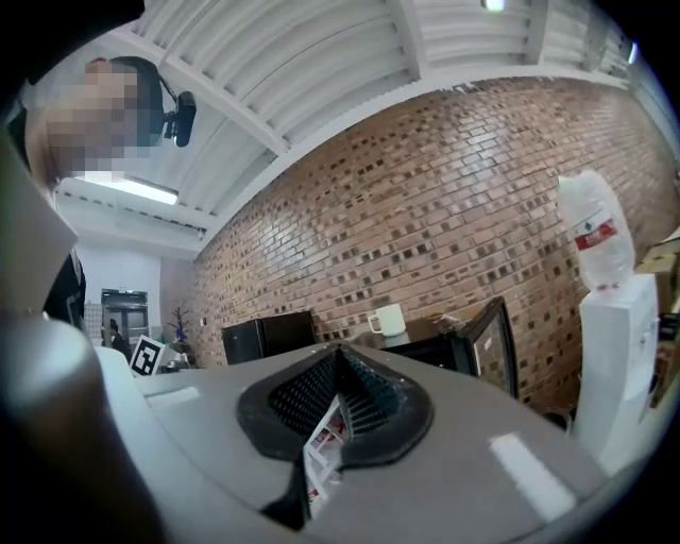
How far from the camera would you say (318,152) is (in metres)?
1.11

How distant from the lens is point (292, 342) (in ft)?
2.45

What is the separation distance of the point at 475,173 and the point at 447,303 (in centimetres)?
69.3

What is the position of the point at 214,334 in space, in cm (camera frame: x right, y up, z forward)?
(-155.7, -80.4, 157.1)

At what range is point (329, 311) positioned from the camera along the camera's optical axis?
35.91 inches

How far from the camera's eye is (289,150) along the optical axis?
1373 millimetres

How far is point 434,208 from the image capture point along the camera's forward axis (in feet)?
2.35

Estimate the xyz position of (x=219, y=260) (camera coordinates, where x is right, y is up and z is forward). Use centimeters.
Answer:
(-143.5, 8.7, 161.4)

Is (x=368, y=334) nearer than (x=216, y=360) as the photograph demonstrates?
Yes

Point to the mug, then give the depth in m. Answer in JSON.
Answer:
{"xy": [388, 321], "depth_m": 0.520}

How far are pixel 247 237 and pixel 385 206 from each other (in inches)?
49.67

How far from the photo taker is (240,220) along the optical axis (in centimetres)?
147.7

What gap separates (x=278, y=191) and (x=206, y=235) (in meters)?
1.59

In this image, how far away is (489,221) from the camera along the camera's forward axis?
0.59 meters

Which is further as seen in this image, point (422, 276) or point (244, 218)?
point (244, 218)

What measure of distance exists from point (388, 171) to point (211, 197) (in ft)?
7.09

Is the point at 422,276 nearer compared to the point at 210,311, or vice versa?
the point at 422,276

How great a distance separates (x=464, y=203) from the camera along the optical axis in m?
0.65
